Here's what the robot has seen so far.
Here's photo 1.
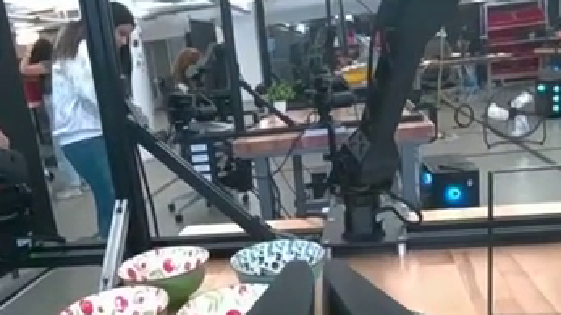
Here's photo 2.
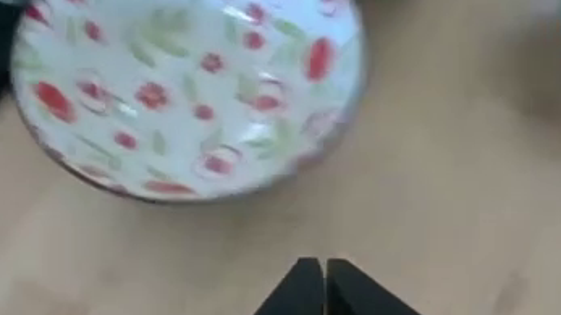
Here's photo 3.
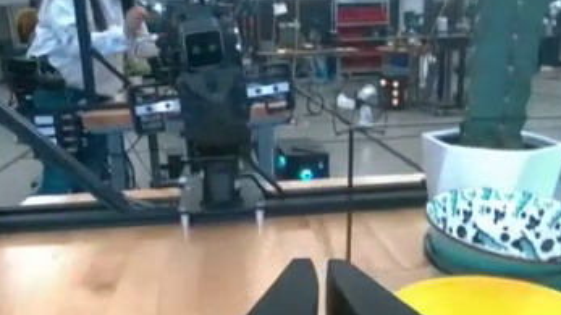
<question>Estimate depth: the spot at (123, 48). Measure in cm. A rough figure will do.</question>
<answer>About 226 centimeters.</answer>
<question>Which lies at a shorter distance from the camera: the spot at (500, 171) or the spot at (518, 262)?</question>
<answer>The spot at (518, 262) is closer to the camera.</answer>
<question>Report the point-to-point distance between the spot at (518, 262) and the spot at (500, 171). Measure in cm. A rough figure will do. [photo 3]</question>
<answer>Straight line: 24 centimeters.</answer>
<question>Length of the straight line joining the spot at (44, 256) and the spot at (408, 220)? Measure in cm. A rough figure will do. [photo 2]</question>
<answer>I'd say 15 centimeters.</answer>
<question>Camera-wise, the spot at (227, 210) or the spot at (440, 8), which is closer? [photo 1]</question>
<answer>Pretty sure it's the spot at (440, 8).</answer>
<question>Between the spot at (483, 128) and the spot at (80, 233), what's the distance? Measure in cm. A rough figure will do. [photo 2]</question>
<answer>~18 centimeters</answer>
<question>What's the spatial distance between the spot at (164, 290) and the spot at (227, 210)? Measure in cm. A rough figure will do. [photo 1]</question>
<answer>~23 centimeters</answer>
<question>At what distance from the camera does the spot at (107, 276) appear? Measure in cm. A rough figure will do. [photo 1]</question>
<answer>I'd estimate 77 centimeters.</answer>
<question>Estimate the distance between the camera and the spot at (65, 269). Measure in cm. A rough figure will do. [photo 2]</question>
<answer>The camera is 20 centimeters from the spot at (65, 269).</answer>
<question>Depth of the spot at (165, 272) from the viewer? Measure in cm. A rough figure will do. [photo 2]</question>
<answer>20 centimeters from the camera.</answer>
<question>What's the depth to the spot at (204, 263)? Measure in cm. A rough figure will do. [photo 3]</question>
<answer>Estimated at 66 centimeters.</answer>
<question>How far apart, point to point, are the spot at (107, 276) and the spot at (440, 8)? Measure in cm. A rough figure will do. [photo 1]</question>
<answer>The distance is about 57 centimeters.</answer>
